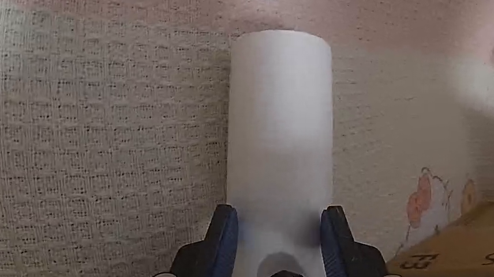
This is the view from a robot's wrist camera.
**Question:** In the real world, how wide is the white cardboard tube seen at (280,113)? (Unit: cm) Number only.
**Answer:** 3.9

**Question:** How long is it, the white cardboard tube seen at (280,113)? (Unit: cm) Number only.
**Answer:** 8.7

